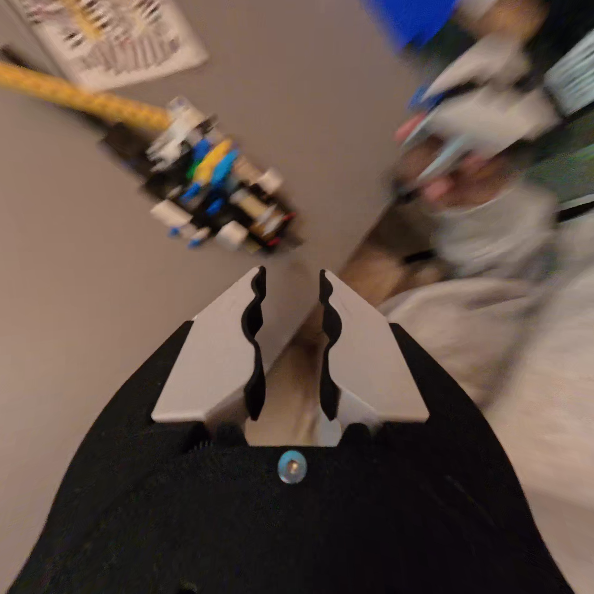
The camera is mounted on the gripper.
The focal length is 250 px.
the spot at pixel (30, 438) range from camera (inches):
6
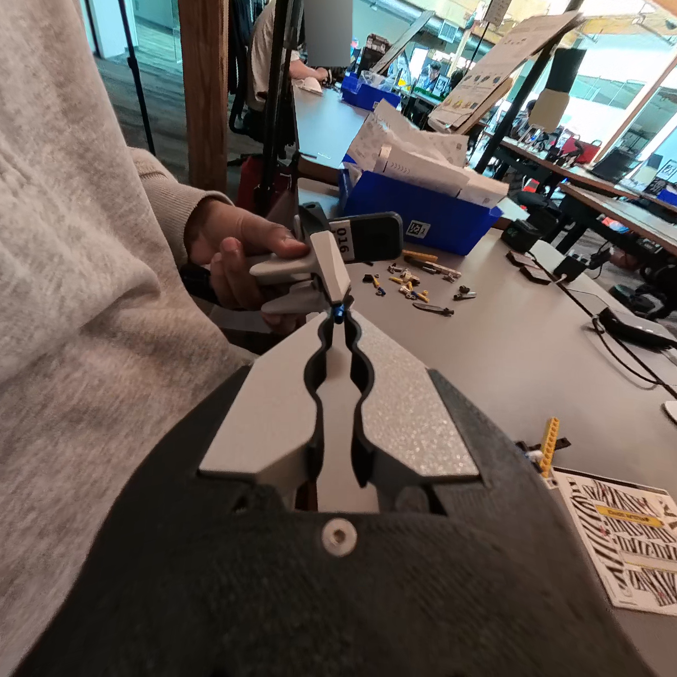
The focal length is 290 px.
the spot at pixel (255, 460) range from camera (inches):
3
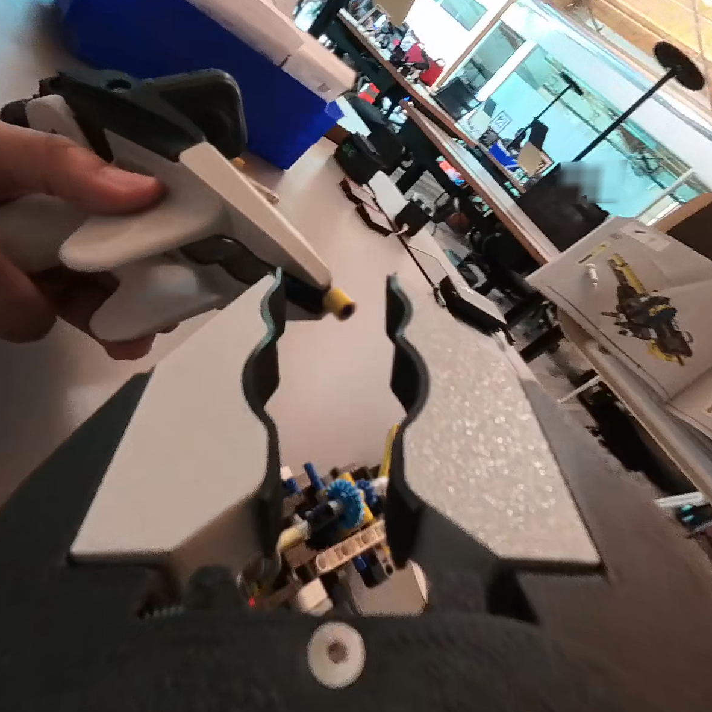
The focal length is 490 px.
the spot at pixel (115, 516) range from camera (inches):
3
